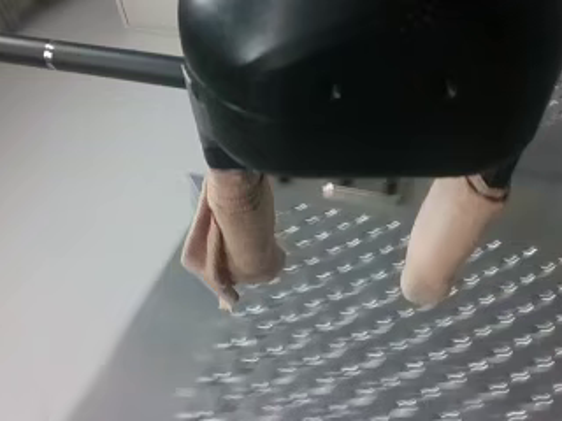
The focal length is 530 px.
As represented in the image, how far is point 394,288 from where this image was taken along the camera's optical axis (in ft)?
0.981

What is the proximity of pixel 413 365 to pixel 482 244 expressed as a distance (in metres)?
0.093

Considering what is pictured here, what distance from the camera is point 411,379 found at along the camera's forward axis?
10.27 inches

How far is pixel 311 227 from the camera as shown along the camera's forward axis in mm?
335

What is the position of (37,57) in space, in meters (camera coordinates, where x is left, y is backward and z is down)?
(0.249, -0.572, -0.157)

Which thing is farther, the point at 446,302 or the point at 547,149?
the point at 547,149

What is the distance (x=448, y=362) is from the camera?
0.266 meters

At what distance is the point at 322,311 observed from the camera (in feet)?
0.959

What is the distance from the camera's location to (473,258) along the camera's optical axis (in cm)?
30.8

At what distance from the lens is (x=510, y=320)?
278mm

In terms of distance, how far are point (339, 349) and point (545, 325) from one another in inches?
4.35

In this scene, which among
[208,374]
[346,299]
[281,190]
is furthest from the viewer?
[281,190]

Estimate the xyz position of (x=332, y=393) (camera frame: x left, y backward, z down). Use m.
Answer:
(-0.025, -0.259, 0.090)

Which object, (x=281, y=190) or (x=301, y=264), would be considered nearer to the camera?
(x=301, y=264)

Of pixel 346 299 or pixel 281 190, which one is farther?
pixel 281 190

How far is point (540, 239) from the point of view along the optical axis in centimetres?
31.3

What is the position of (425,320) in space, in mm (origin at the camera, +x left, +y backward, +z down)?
(-78, -283, 59)

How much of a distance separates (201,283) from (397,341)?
0.383 ft

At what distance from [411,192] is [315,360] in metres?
0.137

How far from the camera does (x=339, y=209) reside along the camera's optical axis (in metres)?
0.344

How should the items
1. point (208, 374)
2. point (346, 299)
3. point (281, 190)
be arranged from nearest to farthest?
point (208, 374), point (346, 299), point (281, 190)

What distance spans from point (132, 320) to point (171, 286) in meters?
0.028

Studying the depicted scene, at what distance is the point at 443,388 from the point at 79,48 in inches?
19.28
